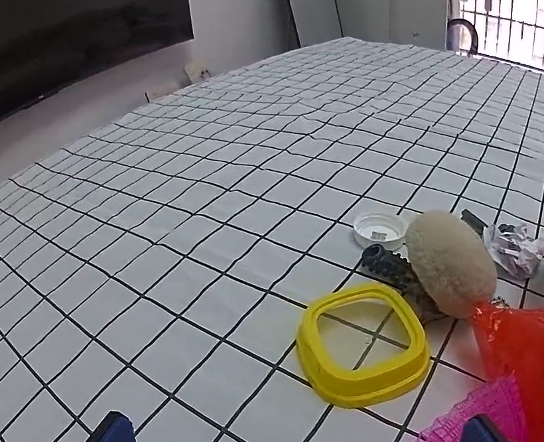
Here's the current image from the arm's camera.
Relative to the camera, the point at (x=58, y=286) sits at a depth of 30.0 cm.
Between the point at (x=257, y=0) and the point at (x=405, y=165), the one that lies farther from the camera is the point at (x=257, y=0).
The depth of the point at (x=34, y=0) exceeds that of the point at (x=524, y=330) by 86.9 cm.
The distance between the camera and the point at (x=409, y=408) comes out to 18.4 cm.
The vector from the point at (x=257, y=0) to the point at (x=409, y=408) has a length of 217.2 cm.
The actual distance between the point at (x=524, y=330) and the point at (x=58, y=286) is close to 32.6 cm.
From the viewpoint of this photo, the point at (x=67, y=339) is 25.0 cm away.
